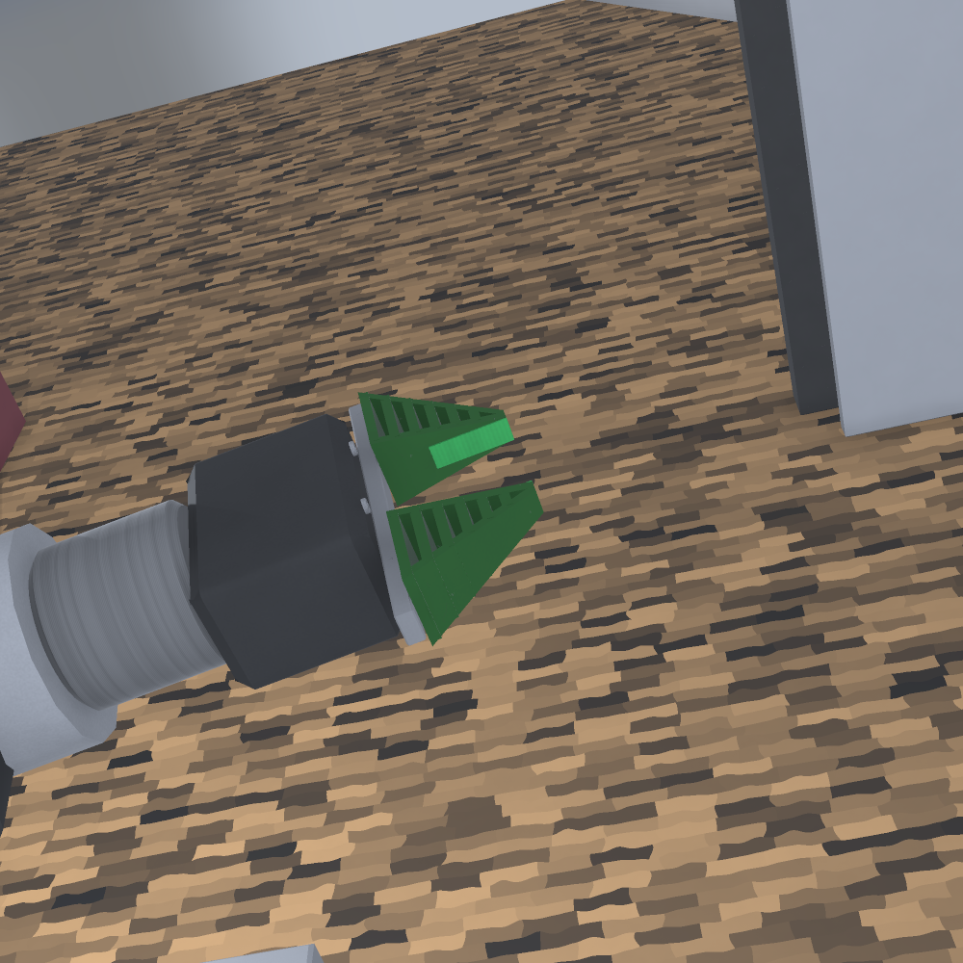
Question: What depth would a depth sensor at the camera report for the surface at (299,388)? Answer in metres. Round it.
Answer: approximately 2.9 m

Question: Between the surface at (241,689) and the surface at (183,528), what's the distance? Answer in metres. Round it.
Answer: approximately 1.7 m

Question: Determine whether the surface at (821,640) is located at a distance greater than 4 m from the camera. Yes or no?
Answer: no

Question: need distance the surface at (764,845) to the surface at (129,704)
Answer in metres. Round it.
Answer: approximately 1.0 m

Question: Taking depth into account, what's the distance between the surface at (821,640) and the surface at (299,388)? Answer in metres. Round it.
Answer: approximately 1.3 m

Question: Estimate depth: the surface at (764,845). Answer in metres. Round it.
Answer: approximately 1.6 m

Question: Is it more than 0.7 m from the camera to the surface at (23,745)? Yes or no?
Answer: no

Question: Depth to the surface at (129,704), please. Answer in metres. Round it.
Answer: approximately 2.1 m

